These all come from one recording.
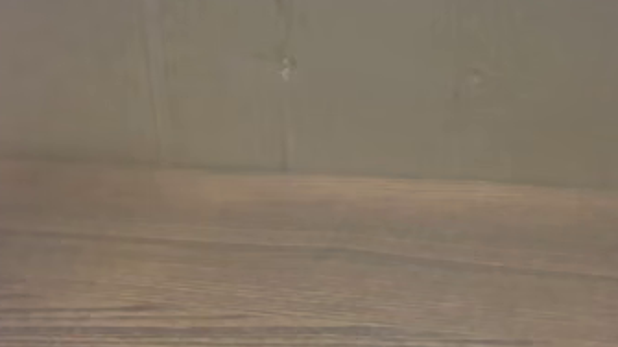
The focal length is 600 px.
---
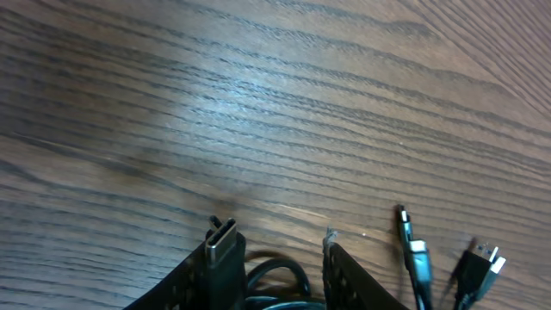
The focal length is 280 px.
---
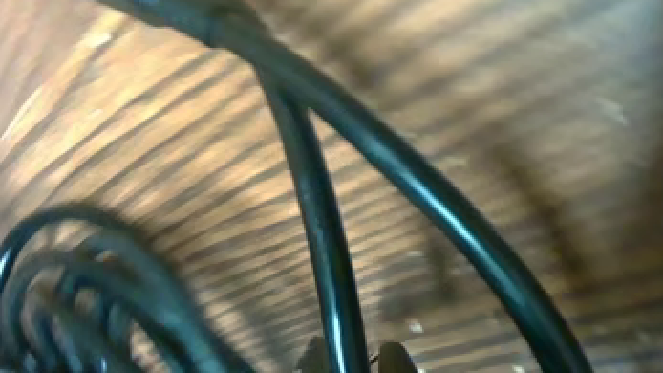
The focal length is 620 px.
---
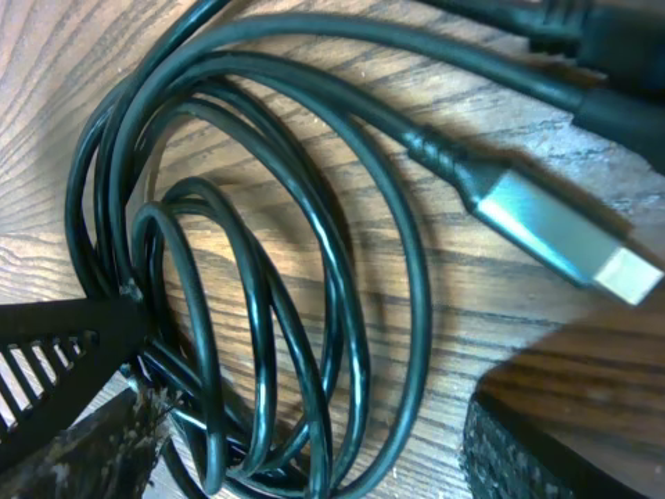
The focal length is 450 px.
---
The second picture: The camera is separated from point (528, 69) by 20 cm.
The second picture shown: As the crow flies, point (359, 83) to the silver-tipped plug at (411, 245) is 11 cm.
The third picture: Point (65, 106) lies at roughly 15 cm from the camera.
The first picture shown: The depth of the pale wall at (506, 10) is 54 cm.
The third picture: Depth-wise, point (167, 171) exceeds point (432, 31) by 5 cm.
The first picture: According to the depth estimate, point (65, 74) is 67 cm from the camera.
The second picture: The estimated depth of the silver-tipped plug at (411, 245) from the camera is 18 cm.
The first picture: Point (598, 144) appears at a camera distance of 57 cm.
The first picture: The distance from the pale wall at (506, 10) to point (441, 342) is 32 cm.
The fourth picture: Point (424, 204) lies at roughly 9 cm from the camera.
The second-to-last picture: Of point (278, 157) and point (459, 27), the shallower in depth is point (459, 27).
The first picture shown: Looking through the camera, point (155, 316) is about 43 cm away.
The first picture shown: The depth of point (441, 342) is 38 cm.
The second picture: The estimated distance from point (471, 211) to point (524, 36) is 13 cm.
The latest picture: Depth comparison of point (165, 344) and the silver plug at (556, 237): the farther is point (165, 344).
